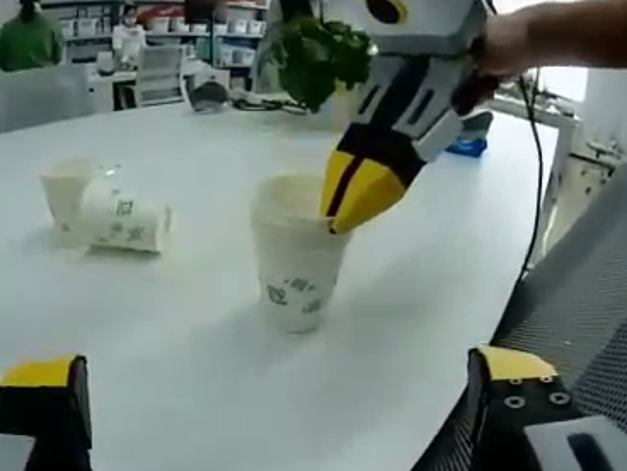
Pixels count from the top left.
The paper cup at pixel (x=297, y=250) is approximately 0.06 m in width.
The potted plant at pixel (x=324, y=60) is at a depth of 0.80 m.
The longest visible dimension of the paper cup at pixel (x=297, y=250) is 0.12 m.
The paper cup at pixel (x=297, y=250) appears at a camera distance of 0.22 m.
